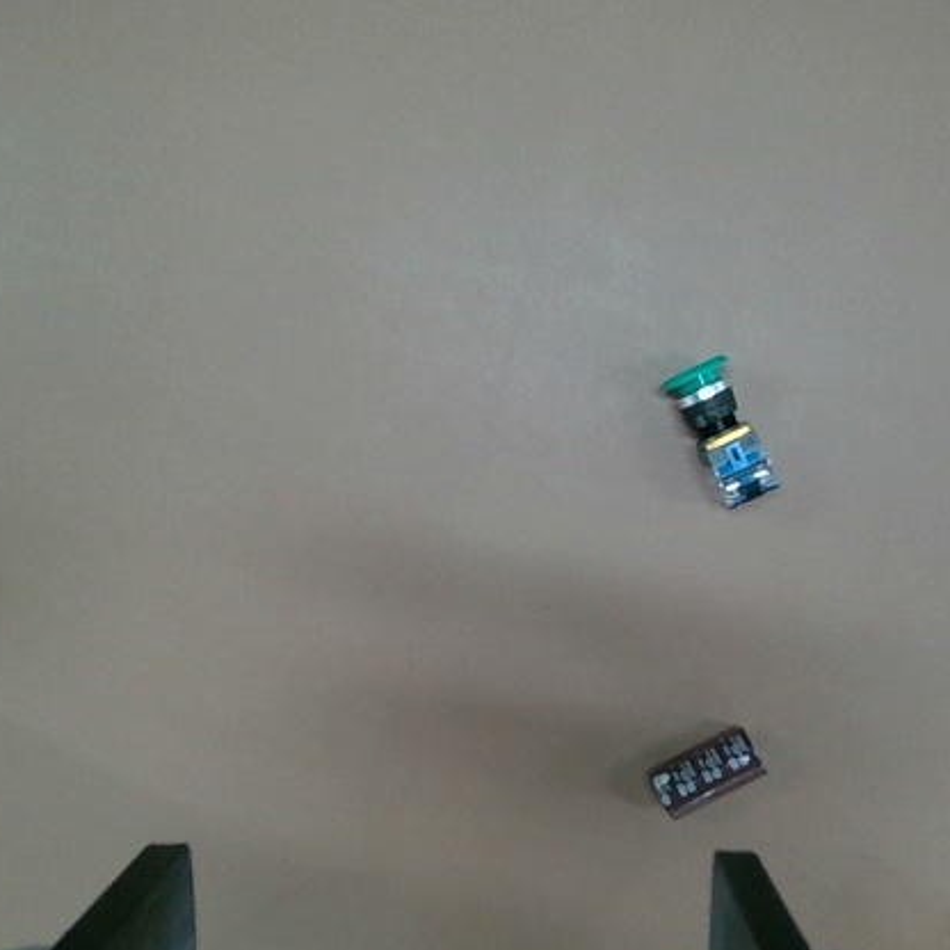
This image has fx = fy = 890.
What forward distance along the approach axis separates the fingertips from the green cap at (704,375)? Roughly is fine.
323 mm.
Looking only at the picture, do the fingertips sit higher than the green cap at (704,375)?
No.
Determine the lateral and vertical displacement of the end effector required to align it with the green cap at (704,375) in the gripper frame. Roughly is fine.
113 mm right, 117 mm up.
